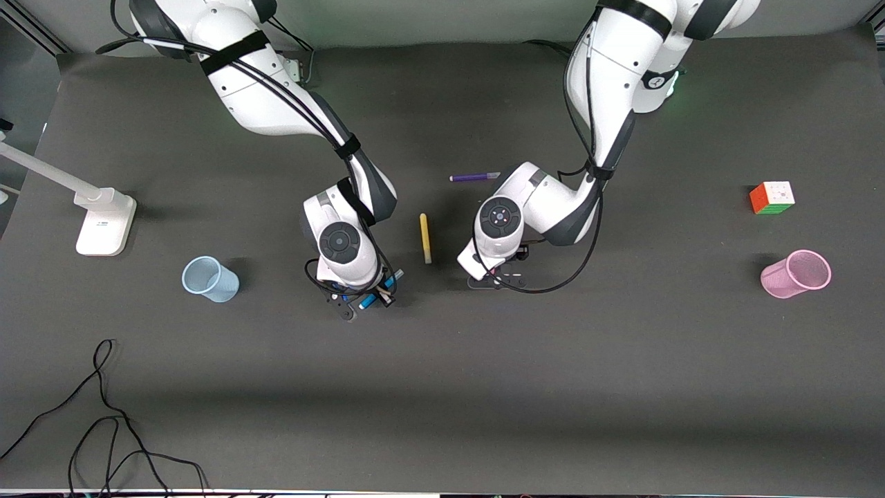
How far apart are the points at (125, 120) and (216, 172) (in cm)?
35.0
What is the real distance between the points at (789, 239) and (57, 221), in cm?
185.3
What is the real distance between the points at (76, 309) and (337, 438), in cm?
73.1
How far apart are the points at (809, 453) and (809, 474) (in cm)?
4.0
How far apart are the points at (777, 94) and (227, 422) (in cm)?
161.7
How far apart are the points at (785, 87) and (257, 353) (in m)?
1.541
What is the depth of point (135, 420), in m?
1.001
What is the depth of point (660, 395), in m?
0.972
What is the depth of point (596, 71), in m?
0.653
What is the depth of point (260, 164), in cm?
122.3
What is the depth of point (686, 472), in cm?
92.2
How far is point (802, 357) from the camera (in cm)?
98.4
